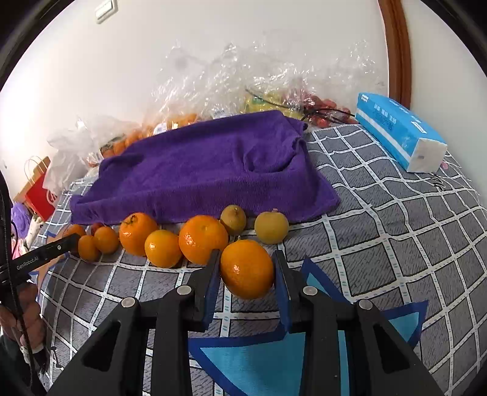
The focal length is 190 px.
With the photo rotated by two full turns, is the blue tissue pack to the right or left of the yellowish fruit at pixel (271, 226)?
right

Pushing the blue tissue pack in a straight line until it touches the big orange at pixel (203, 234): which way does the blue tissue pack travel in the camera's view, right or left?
left

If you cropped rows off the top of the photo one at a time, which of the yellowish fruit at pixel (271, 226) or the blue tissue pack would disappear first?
the blue tissue pack

